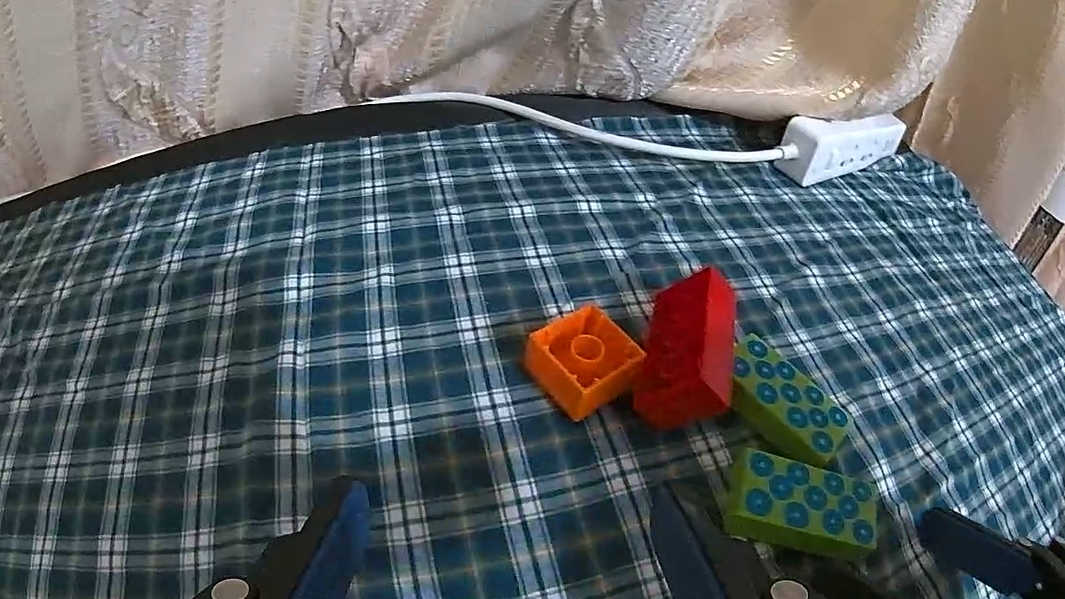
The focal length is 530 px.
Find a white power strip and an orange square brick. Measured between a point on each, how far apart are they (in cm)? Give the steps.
White power strip: at (843, 150), depth ~ 32.5 cm
Orange square brick: at (585, 358), depth ~ 19.8 cm
Gap across the image ~ 27.2 cm
Depth gap = 32.5 - 19.8 = 12.7 cm
Total distance = sqrt(gap across the image**2 + depth gap**2) = sqrt(27.2**2 + 12.7**2) = 30.0 cm
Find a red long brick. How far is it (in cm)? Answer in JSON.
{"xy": [687, 348], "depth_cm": 18.4}
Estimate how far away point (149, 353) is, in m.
0.202
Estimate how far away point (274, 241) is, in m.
0.253
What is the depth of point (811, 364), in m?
0.222
